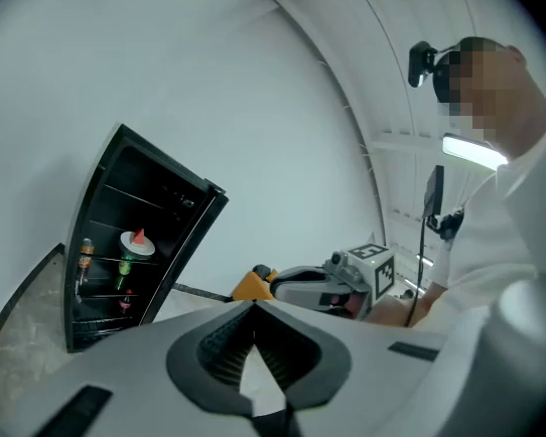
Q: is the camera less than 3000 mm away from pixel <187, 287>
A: Yep.
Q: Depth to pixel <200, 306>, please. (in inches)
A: 49.9
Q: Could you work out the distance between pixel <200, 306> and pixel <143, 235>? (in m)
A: 1.113
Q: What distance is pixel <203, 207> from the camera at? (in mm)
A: 522
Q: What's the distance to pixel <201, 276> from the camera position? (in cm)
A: 132.1
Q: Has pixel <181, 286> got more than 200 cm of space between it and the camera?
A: Nope.
